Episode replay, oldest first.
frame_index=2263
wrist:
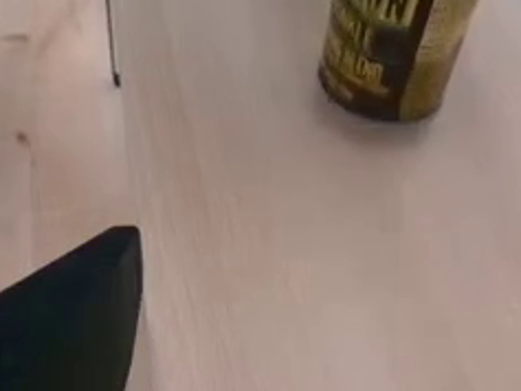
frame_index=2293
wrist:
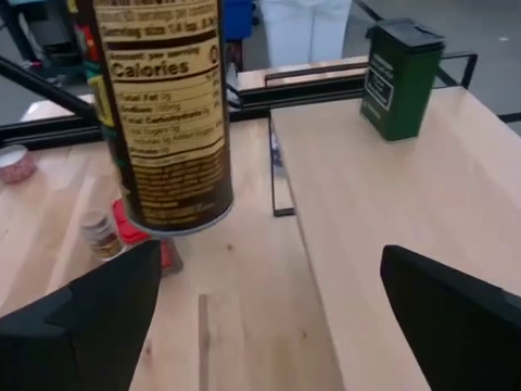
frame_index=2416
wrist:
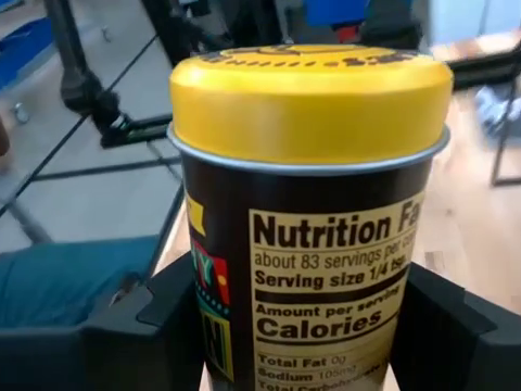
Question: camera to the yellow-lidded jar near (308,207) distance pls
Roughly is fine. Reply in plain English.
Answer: Approximately 2in.

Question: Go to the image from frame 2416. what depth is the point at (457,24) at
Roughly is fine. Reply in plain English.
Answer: The point at (457,24) sits about 64in away.

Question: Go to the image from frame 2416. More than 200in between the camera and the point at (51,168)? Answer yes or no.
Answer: no

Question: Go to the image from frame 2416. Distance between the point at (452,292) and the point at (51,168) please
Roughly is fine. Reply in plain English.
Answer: Straight line: 113in.

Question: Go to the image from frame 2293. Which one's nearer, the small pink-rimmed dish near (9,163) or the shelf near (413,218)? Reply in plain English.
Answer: The shelf, by the look of it.

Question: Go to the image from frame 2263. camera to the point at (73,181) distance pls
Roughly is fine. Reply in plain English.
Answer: Maybe 17in.

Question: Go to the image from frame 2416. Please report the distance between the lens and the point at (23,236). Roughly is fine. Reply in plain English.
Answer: Around 79in.

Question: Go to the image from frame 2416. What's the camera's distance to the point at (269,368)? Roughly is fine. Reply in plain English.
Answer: 3in or so.

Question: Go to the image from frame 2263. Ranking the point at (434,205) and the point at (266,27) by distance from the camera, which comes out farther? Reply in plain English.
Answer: It would be the point at (266,27).

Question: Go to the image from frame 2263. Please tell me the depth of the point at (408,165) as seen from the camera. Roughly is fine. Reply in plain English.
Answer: 10in.

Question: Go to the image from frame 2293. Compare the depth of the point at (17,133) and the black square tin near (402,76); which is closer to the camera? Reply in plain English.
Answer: The black square tin near (402,76) is in front.

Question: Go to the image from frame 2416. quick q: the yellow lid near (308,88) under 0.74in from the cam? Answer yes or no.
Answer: no

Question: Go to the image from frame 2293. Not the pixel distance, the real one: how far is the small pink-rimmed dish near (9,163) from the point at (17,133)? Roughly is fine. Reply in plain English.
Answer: Close to 5in.

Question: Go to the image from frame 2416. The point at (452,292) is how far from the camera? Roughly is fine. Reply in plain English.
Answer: The depth is 3in.

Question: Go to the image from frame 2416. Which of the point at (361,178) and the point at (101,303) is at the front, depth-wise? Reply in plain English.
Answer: The point at (361,178), it seems.

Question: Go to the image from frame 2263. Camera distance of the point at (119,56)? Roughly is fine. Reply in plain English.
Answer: About 11in from the camera.

